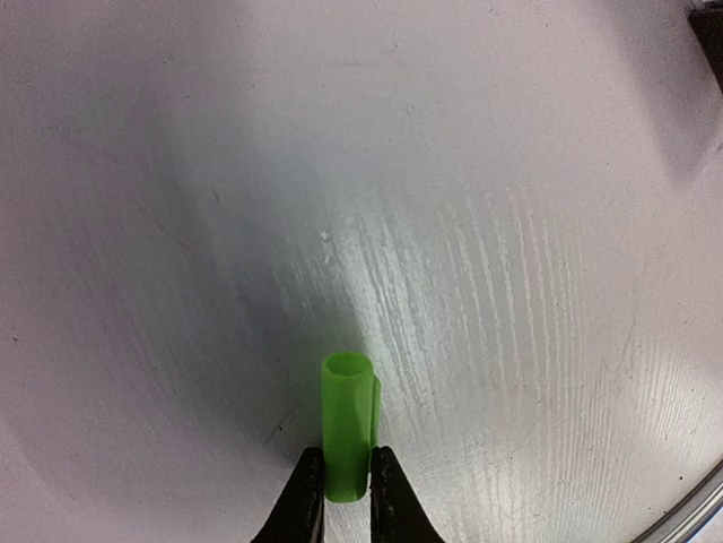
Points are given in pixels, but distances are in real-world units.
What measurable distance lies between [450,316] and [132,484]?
104 millimetres

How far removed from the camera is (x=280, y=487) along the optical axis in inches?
3.81

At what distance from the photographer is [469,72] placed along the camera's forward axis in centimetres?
7.9

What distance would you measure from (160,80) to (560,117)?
96 mm

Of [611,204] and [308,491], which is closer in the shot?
[308,491]

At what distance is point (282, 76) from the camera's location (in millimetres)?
72

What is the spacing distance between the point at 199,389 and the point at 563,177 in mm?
107

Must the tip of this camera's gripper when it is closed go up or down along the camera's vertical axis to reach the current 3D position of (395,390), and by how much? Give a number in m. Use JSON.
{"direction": "up", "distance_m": 0.019}

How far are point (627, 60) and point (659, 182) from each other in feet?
0.134

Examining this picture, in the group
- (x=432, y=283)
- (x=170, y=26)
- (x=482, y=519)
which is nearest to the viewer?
(x=170, y=26)

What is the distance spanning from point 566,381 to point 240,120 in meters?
0.119

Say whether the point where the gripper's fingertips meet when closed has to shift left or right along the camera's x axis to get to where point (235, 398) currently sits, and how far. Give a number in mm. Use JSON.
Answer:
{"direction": "left", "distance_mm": 29}

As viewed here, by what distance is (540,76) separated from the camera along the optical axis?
0.082 metres

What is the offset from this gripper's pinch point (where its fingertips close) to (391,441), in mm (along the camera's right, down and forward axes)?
(11, -3, 5)

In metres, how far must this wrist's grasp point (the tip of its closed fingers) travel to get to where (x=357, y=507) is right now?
0.026

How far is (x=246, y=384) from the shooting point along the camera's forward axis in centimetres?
8.7

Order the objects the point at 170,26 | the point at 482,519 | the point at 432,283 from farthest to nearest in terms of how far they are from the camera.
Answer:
the point at 482,519 > the point at 432,283 > the point at 170,26

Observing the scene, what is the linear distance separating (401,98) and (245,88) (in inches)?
1.31

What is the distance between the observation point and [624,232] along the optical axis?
0.322 feet

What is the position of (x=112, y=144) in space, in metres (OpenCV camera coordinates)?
(-0.051, -0.026, 0.069)

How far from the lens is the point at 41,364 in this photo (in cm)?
7.6

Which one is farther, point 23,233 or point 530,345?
point 530,345

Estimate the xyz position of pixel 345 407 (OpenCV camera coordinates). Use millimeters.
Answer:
(-1, 29, 74)

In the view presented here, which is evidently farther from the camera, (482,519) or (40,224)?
(482,519)

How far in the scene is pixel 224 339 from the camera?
84 millimetres

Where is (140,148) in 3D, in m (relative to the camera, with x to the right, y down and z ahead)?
(-0.045, -0.024, 0.070)

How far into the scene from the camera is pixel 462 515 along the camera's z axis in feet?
0.374
